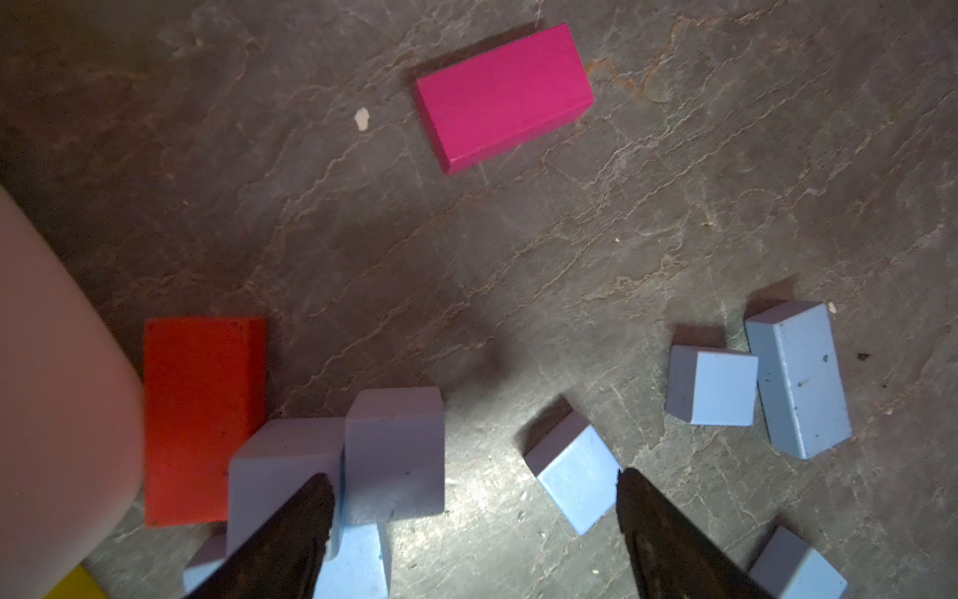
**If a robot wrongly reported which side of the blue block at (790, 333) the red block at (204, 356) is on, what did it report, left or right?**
right

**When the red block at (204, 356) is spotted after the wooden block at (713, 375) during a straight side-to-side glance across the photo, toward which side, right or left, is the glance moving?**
left

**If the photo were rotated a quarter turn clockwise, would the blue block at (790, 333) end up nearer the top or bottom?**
bottom

